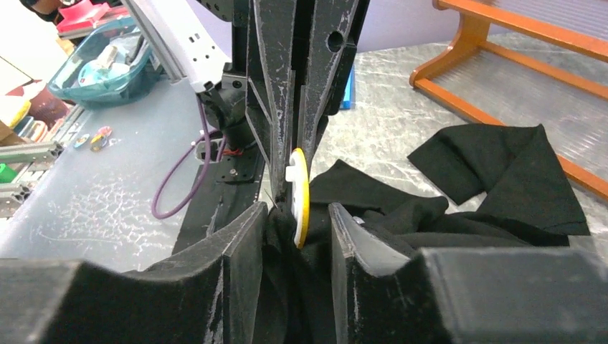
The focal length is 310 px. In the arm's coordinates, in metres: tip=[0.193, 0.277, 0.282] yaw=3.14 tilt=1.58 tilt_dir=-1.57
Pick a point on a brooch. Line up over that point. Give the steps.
Brooch: pixel (301, 197)
Going straight down, the gripper lands at: (297, 209)
Offset right in the image ≈ 0.007 m
Offset up in the image ≈ -0.011 m (measured parallel to the ground, though from here the point appears above the landing spot)
Image right, in the arm's axes = (cos(yaw), sin(yaw)) = (cos(3.14), sin(3.14)) = (-1.000, 0.002)
Image up, in the arm's axes = (-sin(yaw), cos(yaw)) = (-0.002, -1.000)
Move = offset right × image right + offset up × image up = 0.007 × (-1.000, 0.002) + (-0.011) × (-0.002, -1.000) = (-0.007, 0.011) m
Goal = tip + move = (0.193, 0.277) + (-0.007, 0.011) = (0.186, 0.288) m
Length of the move = √((-0.007)² + 0.011²) = 0.013 m
Lined up already (within 0.02 m)? 0.013 < 0.02, so yes
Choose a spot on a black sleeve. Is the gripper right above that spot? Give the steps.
Black sleeve: pixel (502, 165)
Going straight down, the gripper lands at: (297, 209)
Offset right in the image ≈ 0.232 m
Offset up in the image ≈ 0.203 m
Image right, in the arm's axes = (cos(yaw), sin(yaw)) = (cos(3.14), sin(3.14)) = (-1.000, 0.002)
Image up, in the arm's axes = (-sin(yaw), cos(yaw)) = (-0.002, -1.000)
Move = offset right × image right + offset up × image up = 0.232 × (-1.000, 0.002) + 0.203 × (-0.002, -1.000) = (-0.232, -0.203) m
Goal = tip + move = (0.193, 0.277) + (-0.232, -0.203) = (-0.039, 0.074) m
Length of the move = √((-0.232)² + (-0.203)²) = 0.308 m
Lined up (within 0.02 m)? 0.308 ≥ 0.02, so no
